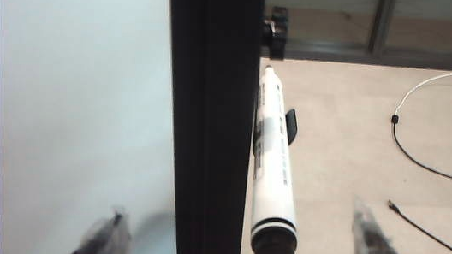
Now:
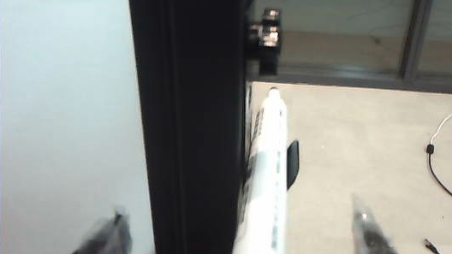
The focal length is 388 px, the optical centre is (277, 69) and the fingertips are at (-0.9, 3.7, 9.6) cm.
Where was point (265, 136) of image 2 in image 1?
[268, 105]
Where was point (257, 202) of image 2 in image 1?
[269, 154]
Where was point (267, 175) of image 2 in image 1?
[275, 135]
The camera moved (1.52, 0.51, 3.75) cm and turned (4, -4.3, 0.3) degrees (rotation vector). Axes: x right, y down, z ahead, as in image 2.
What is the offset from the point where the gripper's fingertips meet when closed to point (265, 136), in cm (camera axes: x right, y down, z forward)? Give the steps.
Match in image 1: (268, 105)
Lens distortion: small
With the camera's turn undone = (268, 105) rotated by (-4, 4.3, -0.3) degrees = (297, 133)
Shift in x = 297 - 265 = 32 px
Pixels from centre = 297 - 277 = 20 px
Depth = (focal length · move right - pixels from centre · move ahead) / shift = (388 · 1.52 - 20 · 3.75) / 32 = (589.76 - 75) / 32 = 514.76 / 32 = 16.1 cm
Right of the camera = (x - centre x) · depth / focal length = (265 - 277) · 16.1 / 388 = -0.5 cm
Down from the camera = (y - centre y) · depth / focal length = (136 - 69) · 16.1 / 388 = 2.8 cm
Offset = (right, down, depth) - fingertips = (-0.5, 2.8, 16.1) - (-0.9, 3.7, 9.6) = (0.4, -0.9, 6.5) cm
Is that point where the fingertips would close? no
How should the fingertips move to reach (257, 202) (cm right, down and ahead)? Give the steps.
Match in image 1: (269, 154)
Lens distortion: small
With the camera's turn undone = (269, 154) rotated by (-4, 4.3, -0.3) degrees = (299, 183)
Shift in x = 299 - 257 = 42 px
Pixels from centre = 299 - 277 = 22 px
Depth = (focal length · move right - pixels from centre · move ahead) / shift = (388 · 1.52 - 22 · 3.75) / 42 = (589.76 - 82.5) / 42 = 507.26 / 42 = 12.1 cm
Right of the camera = (x - centre x) · depth / focal length = (257 - 277) · 12.1 / 388 = -0.6 cm
Down from the camera = (y - centre y) · depth / focal length = (202 - 69) · 12.1 / 388 = 4.1 cm
Offset = (right, down, depth) - fingertips = (-0.6, 4.1, 12.1) - (-0.9, 3.7, 9.6) = (0.3, 0.4, 2.5) cm
Is that point where the fingertips would close? no
